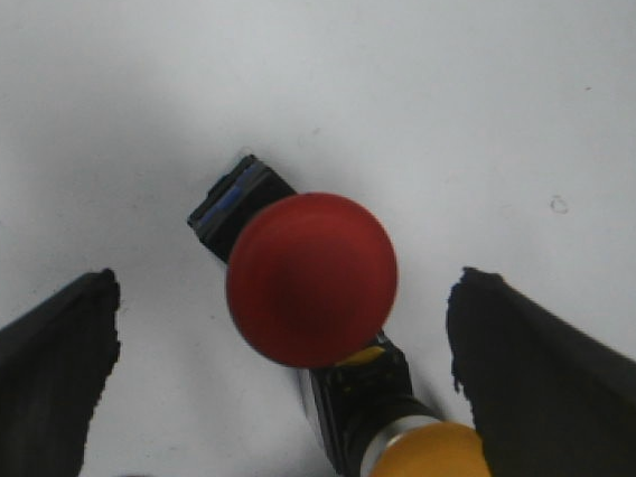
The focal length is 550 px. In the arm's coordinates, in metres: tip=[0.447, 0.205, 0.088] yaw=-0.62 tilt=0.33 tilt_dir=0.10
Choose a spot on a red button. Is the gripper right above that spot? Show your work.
Red button: at (311, 278)
Spot straight below the gripper: (282, 335)
Error right in the image ≈ 0.007 m
Error up in the image ≈ 0.013 m
Image right, in the arm's axes = (cos(yaw), sin(yaw)) = (cos(-0.62), sin(-0.62)) = (0.814, -0.581)
Image up, in the arm's axes = (-sin(yaw), cos(yaw)) = (0.581, 0.814)
Move = error right × image right + error up × image up = 0.007 × (0.814, -0.581) + 0.013 × (0.581, 0.814) = (0.013, 0.007) m
New position = tip + move = (0.447, 0.205) + (0.013, 0.007) = (0.460, 0.212) m
Distance to move = √(0.013² + 0.007²) = 0.015 m
Lined up (within 0.02 m)? 0.015 < 0.02, so yes
